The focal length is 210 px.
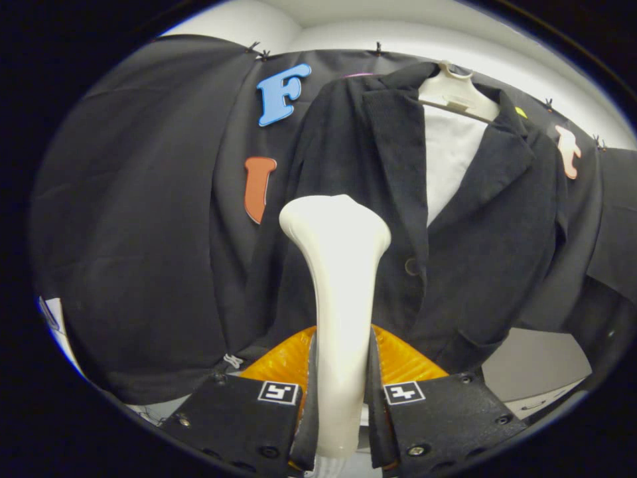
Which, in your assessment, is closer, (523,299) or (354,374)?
(354,374)

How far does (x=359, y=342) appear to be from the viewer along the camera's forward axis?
10.6 centimetres

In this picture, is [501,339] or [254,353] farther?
[254,353]

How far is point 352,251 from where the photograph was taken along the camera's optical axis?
13.3 cm

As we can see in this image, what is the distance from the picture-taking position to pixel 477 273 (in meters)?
0.184

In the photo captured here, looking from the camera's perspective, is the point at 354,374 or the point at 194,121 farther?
the point at 194,121

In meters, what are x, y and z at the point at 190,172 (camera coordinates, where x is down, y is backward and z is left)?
(-0.283, -0.658, 0.490)

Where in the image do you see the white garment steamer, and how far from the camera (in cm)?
[338,266], 12.9 cm

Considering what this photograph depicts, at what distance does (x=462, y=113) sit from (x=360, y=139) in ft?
0.487

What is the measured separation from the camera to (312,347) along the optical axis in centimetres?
10.5

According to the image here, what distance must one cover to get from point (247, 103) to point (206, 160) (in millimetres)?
333

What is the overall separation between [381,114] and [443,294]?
0.240 metres

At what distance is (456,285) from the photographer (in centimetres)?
19.2

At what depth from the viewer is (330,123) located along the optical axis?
218mm

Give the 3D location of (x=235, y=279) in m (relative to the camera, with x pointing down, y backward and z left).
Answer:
(0.213, -0.944, 0.399)

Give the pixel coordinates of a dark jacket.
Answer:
(480, 239)

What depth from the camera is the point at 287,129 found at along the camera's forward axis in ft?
2.279

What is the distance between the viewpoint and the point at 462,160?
17.8cm

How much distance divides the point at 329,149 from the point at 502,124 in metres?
0.226

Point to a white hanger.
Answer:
(456, 93)
